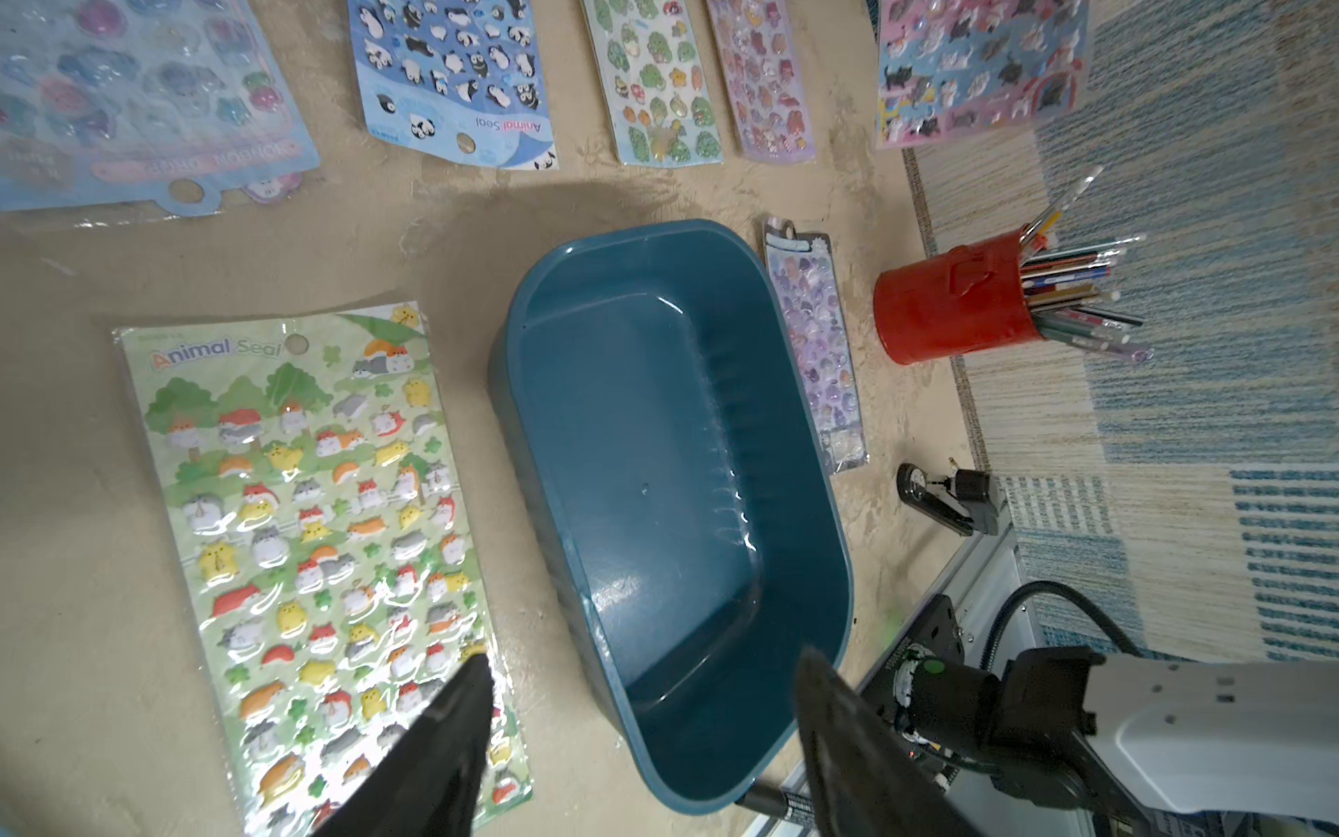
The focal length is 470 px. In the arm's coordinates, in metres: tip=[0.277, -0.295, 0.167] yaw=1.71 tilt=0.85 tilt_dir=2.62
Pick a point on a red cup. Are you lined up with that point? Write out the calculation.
Red cup: at (950, 306)
Spot straight below the gripper: (462, 572)
Offset right in the picture ≈ 0.372 m
Offset up in the picture ≈ 0.178 m
Picture right, in the arm's axes = (cos(yaw), sin(yaw)) = (cos(1.71), sin(1.71)) = (-0.139, 0.990)
Picture up, in the arm's axes = (-sin(yaw), cos(yaw)) = (-0.990, -0.139)
Move = offset right × picture right + offset up × picture up = 0.372 × (-0.139, 0.990) + 0.178 × (-0.990, -0.139) = (-0.228, 0.344) m
Goal = tip + move = (0.277, -0.295) + (-0.228, 0.344) = (0.049, 0.049) m
Length of the move = √((-0.228)² + 0.344²) = 0.413 m
Lined up (within 0.02 m)? 0.413 ≥ 0.02, so no
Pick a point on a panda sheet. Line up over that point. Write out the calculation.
Panda sheet: at (443, 59)
Spot straight below the gripper: (462, 572)
Offset right in the picture ≈ -0.025 m
Offset up in the picture ≈ 0.234 m
Picture right, in the arm's axes = (cos(yaw), sin(yaw)) = (cos(1.71), sin(1.71)) = (-0.139, 0.990)
Picture up, in the arm's axes = (-sin(yaw), cos(yaw)) = (-0.990, -0.139)
Move = offset right × picture right + offset up × picture up = -0.025 × (-0.139, 0.990) + 0.234 × (-0.990, -0.139) = (-0.228, -0.057) m
Goal = tip + move = (0.277, -0.295) + (-0.228, -0.057) = (0.049, -0.352) m
Length of the move = √((-0.228)² + (-0.057)²) = 0.235 m
Lined up to begin with (within 0.02 m)? 0.235 ≥ 0.02, so no
